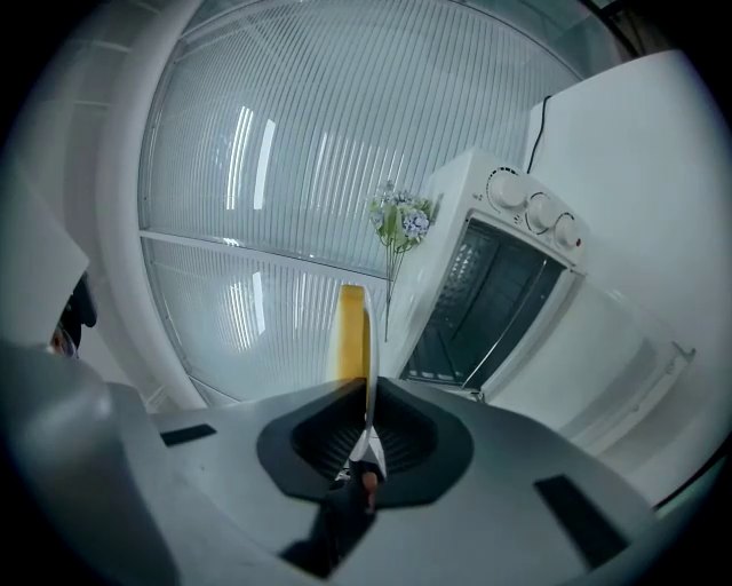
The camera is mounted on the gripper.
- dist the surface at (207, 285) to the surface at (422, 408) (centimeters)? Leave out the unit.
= 84.3
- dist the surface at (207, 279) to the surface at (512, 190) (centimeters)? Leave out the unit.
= 91.5
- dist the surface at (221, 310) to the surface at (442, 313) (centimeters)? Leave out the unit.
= 85.5
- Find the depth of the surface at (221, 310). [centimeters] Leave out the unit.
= 59.9
